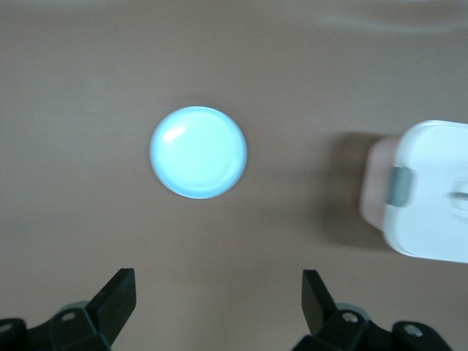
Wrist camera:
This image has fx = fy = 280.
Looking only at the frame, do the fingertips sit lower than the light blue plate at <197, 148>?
Yep.
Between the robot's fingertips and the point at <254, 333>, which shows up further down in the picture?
The point at <254, 333> is further down in the picture.
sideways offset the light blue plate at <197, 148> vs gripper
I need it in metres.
Approximately 0.070 metres left.
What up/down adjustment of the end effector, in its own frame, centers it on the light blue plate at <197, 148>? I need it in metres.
It's 0.088 metres up in the gripper's frame.
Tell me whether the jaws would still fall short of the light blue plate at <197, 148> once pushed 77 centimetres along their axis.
Nope
